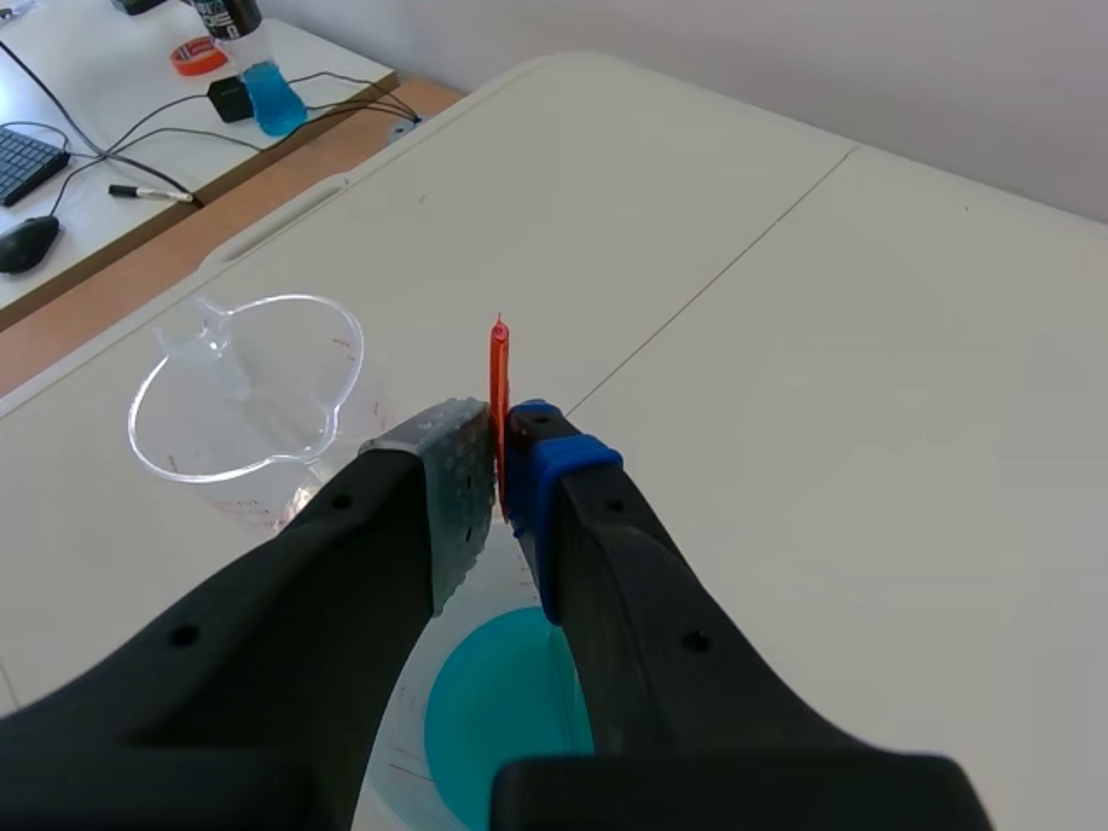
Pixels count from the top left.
- Which way, left or right, is the wrong direction to pan the camera to centre the blue solution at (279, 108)? Return JSON.
- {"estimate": "right"}
- From which side should air be blown at the blue solution to move it away from the photo's middle, left or right? Return JSON.
- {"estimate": "right"}
